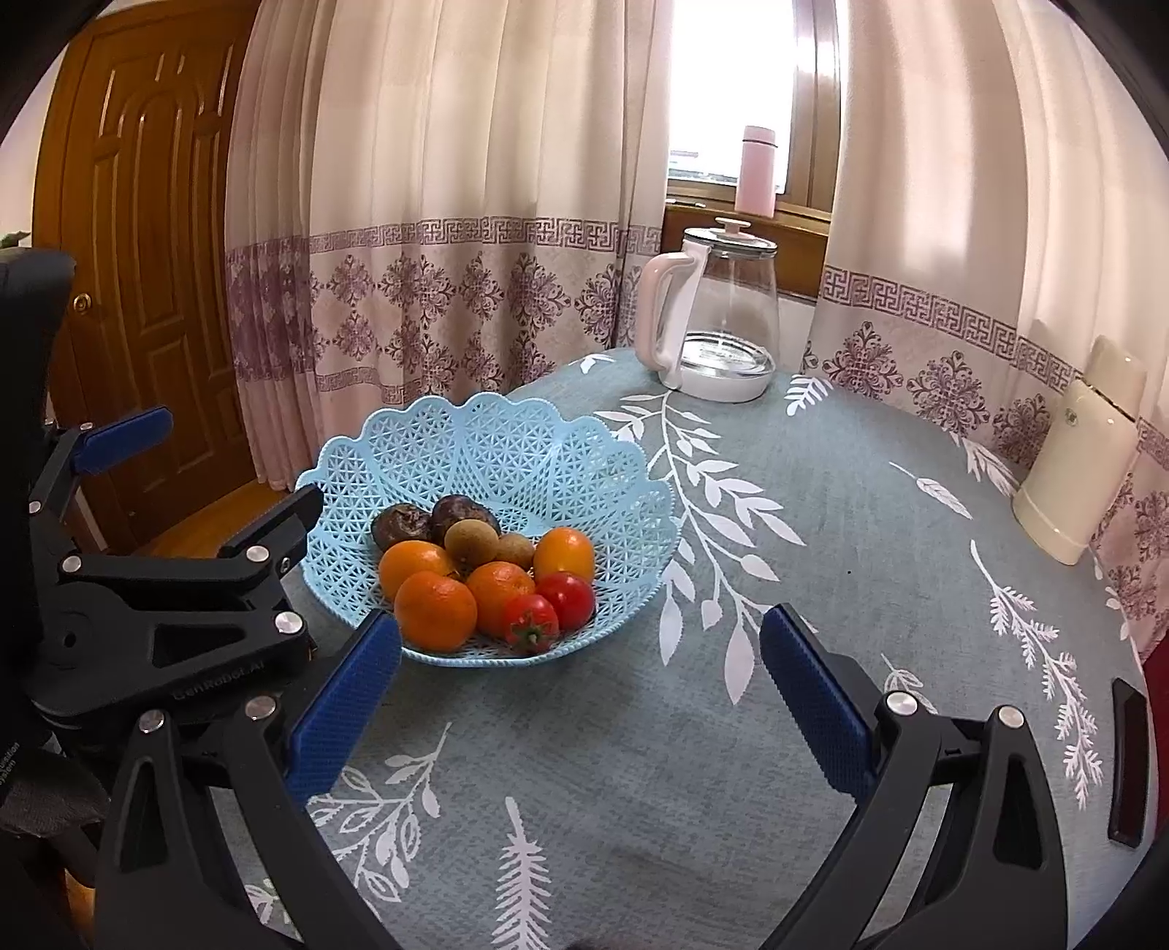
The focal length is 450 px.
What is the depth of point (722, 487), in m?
0.357
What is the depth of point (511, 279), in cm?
76.8
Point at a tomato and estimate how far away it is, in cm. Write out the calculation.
Location: (530, 618)
Opposite edges: (503, 627), (557, 621)
Size in the image = sqrt((557 - 503)^2 + (627 - 621)^2) = 54 px
Real size ≈ 2.4 cm
Distance from the camera = focal length * real size / size in the image = 450 * 2.4 / 54 = 20.0 cm
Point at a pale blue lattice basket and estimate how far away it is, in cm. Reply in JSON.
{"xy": [541, 470], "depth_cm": 32.8}
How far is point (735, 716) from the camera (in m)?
0.195
